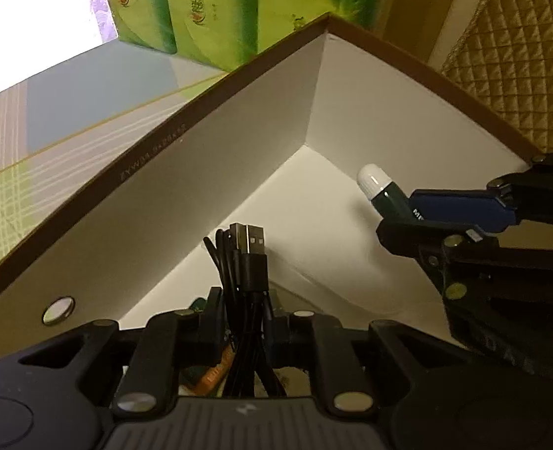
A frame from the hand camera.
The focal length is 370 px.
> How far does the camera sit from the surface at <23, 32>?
871 mm.
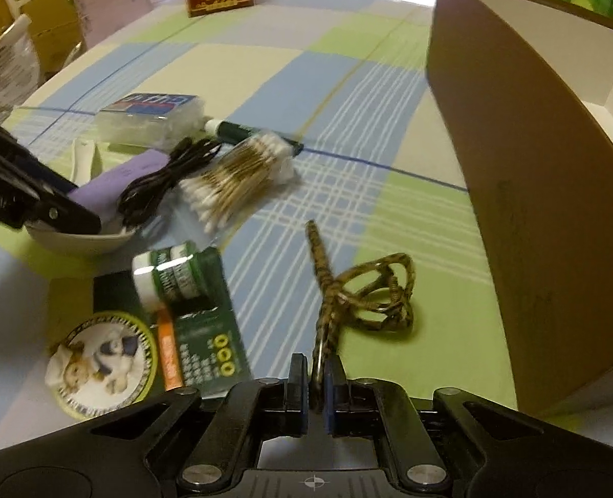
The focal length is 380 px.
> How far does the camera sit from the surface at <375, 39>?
417 mm.
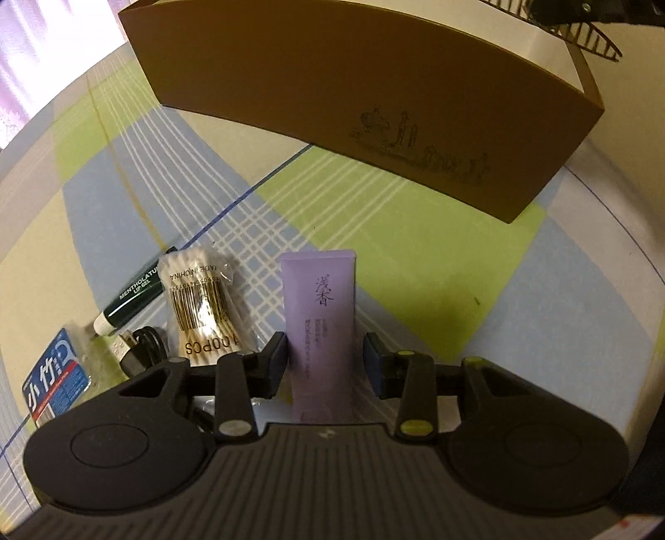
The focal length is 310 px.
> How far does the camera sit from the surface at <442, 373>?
92 mm.
